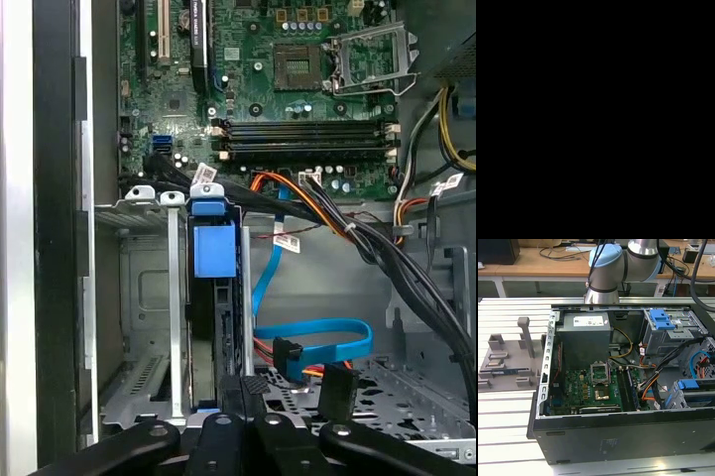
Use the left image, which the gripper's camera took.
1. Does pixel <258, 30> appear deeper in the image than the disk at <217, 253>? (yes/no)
Yes.
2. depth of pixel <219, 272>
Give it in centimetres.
The depth of pixel <219, 272> is 20.0 centimeters.
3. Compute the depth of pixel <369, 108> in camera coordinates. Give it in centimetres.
The distance from the camera to pixel <369, 108> is 35.6 centimeters.
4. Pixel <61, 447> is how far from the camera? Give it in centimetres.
The photo places pixel <61, 447> at a depth of 17.5 centimeters.
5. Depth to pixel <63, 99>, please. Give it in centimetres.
Pixel <63, 99> appears at a camera distance of 18.2 centimeters.
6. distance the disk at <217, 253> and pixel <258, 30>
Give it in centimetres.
The Euclidean distance from the disk at <217, 253> to pixel <258, 30> measures 24.8 centimeters.
